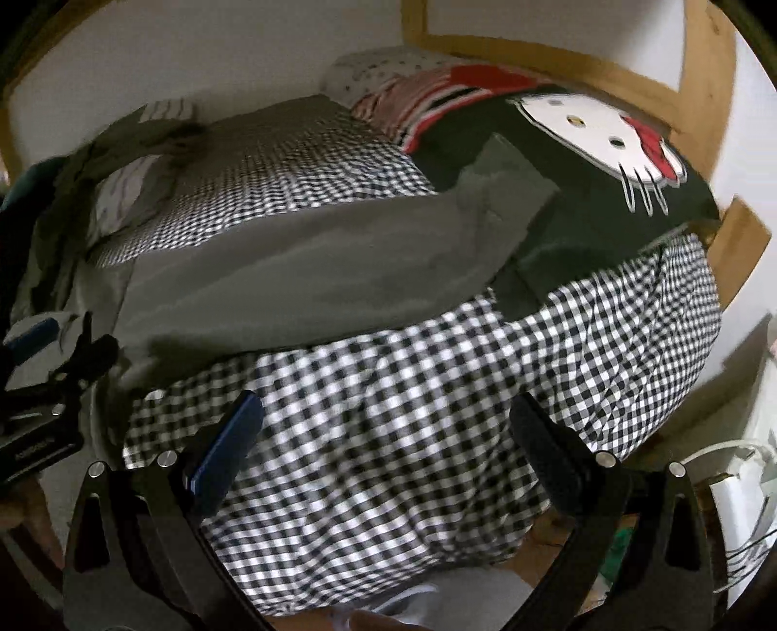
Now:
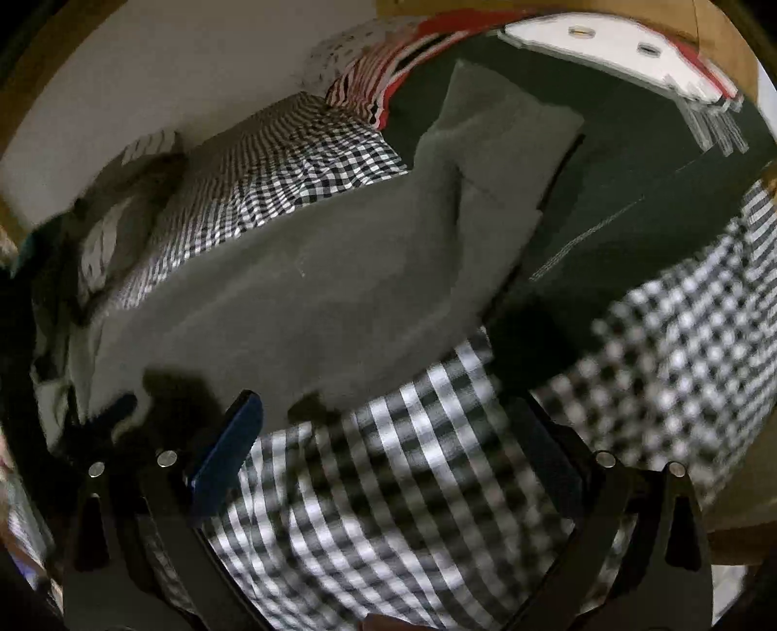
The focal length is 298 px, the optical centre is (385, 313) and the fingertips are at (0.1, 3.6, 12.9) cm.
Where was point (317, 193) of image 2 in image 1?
[366, 193]
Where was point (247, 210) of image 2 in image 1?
[300, 192]
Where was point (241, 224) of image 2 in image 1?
[295, 201]
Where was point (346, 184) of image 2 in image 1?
[386, 191]
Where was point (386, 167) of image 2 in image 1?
[417, 185]
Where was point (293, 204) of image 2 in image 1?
[346, 196]
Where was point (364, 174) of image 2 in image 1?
[400, 186]
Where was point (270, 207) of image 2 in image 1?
[320, 193]
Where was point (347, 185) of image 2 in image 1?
[387, 192]
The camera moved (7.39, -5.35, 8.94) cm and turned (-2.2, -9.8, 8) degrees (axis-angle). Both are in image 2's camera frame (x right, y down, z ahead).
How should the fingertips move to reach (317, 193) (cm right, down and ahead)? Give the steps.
Same point in image 1: (366, 193)
Lens distortion: small
Corrected for the turn = (366, 193) rotated by (2.2, 9.8, -8) degrees = (399, 180)
Disparity in x = 399 − 317 = 82 px
Pixels from centre = 399 − 385 = 14 px
Depth = (focal length × move right − pixels from centre × move ahead) / disparity = (298 × 7.39 − 14 × 8.94) / 82 = (2202.22 − 125.16) / 82 = 2077.06 / 82 = 25.3 cm
Right of the camera ≈ -6.3 cm
Down from the camera ≈ -11.1 cm
Offset = (right, down, depth) − fingertips = (-6.3, -11.1, 25.3) − (0.1, 3.6, 12.9) = (-6.4, -14.7, 12.4) cm
Between the fingers? no
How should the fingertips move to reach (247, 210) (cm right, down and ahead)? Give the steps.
Same point in image 1: (300, 192)
Lens distortion: noticeable, but triangulation still works here
Corrected for the turn = (300, 192) rotated by (2.2, 9.8, -8) degrees = (336, 193)
Disparity in x = 336 − 247 = 89 px
Pixels from centre = 336 − 385 = -49 px
Depth = (focal length × move right − pixels from centre × move ahead) / disparity = (298 × 7.39 − (-49) × 8.94) / 89 = (2202.22 − (-438.06)) / 89 = 2640.28 / 89 = 29.7 cm
Right of the camera ≈ -15.7 cm
Down from the camera ≈ -11.7 cm
Offset = (right, down, depth) − fingertips = (-15.7, -11.7, 29.7) − (0.1, 3.6, 12.9) = (-15.8, -15.3, 16.8) cm
Between the fingers? no
